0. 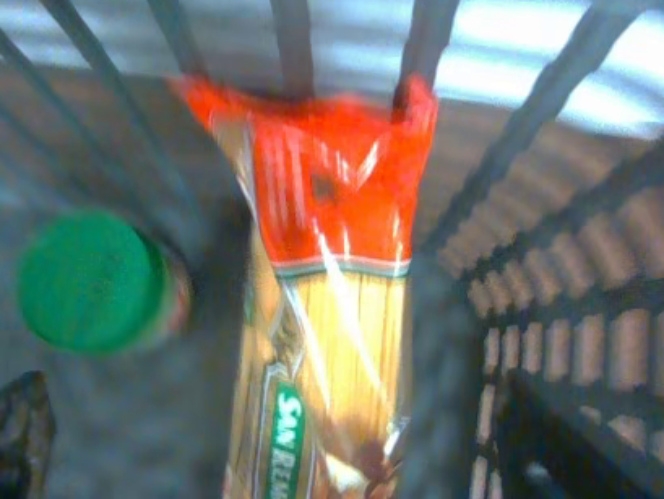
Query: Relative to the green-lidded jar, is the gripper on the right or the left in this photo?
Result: Right
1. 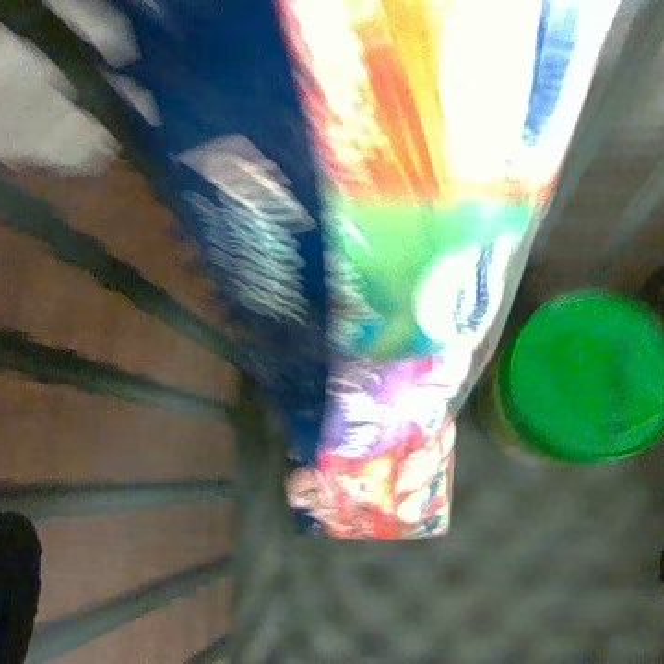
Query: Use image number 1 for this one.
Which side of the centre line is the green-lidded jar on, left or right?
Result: Right
